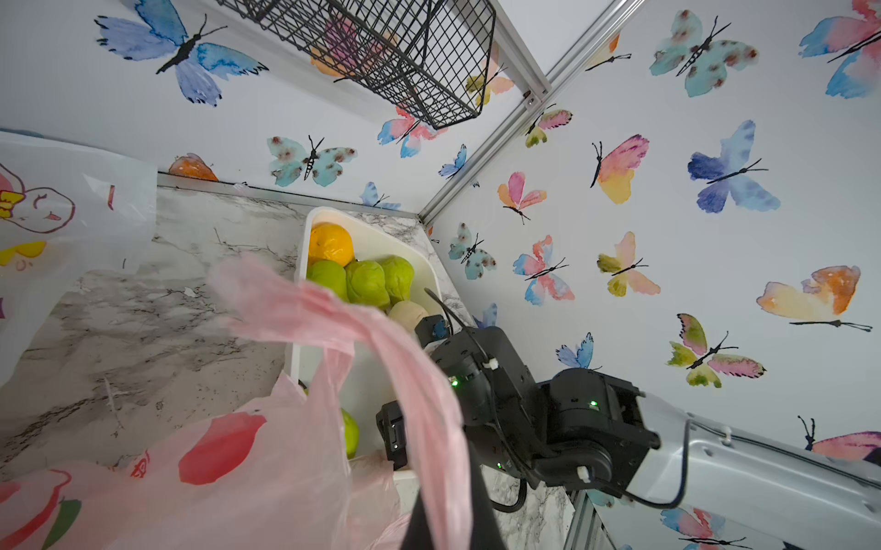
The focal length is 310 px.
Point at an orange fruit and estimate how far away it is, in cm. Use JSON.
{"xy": [331, 247], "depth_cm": 44.2}
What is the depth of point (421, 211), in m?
0.842
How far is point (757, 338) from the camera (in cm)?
52.0
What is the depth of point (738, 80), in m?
0.509
